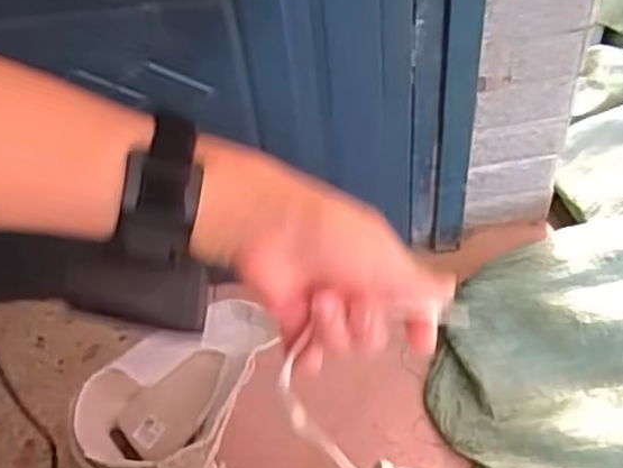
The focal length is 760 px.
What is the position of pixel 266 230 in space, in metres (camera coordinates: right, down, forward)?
(-0.023, -0.002, 0.385)

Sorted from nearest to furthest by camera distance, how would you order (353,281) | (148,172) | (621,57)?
(148,172)
(353,281)
(621,57)

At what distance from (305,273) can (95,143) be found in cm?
12.4

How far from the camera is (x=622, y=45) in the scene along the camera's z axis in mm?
1270

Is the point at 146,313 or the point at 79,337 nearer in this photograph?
the point at 146,313

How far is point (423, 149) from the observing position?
37.42 inches

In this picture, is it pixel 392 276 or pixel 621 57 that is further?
pixel 621 57

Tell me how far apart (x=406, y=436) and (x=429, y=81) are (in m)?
0.421

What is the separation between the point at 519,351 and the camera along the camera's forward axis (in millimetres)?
941

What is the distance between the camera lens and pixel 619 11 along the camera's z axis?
1.253m

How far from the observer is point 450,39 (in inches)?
32.29

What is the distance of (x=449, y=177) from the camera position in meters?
0.973

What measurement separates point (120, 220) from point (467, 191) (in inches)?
28.47

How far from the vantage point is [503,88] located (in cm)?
89.4

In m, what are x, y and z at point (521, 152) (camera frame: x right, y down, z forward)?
(0.270, -0.105, 0.979)

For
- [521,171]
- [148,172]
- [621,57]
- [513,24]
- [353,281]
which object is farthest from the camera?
[621,57]

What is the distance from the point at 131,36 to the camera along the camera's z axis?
762mm

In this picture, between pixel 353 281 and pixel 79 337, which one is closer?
pixel 353 281

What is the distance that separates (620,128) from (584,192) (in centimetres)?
10.9

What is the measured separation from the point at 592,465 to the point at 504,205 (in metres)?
0.373

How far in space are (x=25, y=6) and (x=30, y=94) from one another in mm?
453

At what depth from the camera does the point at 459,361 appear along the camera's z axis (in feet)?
3.071

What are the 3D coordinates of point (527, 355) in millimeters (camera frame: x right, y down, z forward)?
(269, 151, 940)
